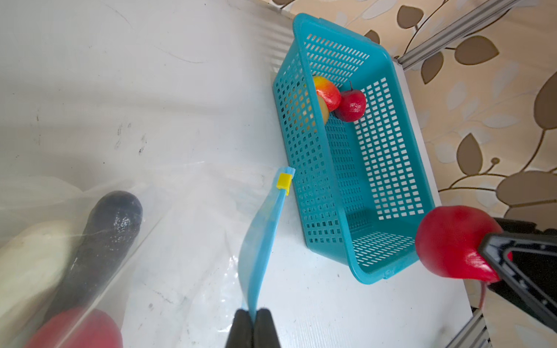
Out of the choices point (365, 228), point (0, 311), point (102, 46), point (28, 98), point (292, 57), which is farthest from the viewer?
point (365, 228)

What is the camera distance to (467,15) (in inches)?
28.80

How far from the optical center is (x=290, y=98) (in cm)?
39.0

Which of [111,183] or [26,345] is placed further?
[111,183]

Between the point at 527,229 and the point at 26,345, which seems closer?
the point at 26,345

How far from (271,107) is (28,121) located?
0.317 metres

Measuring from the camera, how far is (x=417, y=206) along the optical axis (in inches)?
18.97

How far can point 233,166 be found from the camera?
34.9cm

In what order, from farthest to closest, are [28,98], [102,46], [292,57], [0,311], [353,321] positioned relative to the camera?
[353,321], [292,57], [102,46], [28,98], [0,311]

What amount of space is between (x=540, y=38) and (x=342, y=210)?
28.64 inches

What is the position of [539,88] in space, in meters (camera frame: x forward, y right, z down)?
(0.665, 0.618, -0.190)

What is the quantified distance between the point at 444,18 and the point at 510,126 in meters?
0.316

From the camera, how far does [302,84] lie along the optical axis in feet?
1.174

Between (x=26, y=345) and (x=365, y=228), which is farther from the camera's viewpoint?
(x=365, y=228)

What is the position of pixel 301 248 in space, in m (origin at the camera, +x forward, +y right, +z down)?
(0.390, 0.034, 0.110)

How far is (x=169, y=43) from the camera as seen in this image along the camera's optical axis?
334mm

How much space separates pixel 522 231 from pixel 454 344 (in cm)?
53.1

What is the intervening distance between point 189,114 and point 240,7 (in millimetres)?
238

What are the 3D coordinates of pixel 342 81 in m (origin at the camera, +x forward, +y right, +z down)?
(0.539, 0.131, -0.179)

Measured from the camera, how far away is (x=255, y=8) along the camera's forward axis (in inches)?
18.37

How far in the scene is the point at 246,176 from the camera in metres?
0.359

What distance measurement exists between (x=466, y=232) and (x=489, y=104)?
0.714 meters

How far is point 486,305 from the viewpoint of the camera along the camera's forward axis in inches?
29.23
